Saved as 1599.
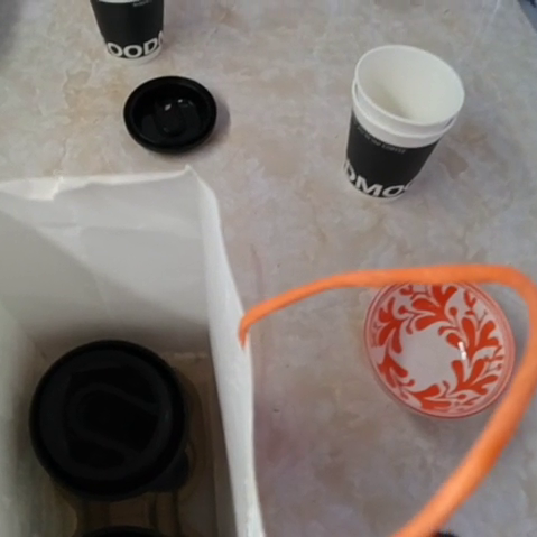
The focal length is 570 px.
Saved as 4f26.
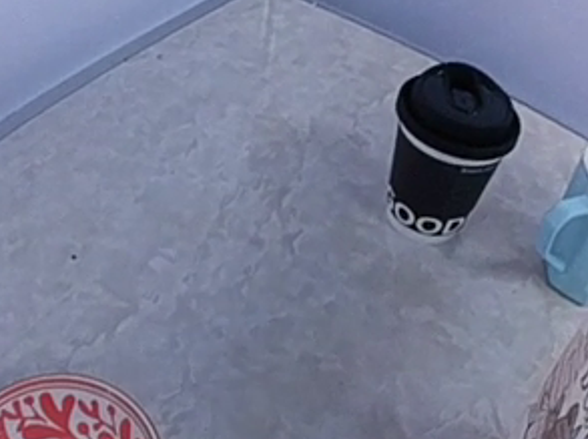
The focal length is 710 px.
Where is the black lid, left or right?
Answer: Right.
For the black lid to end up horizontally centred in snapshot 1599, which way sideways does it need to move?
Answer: Right.
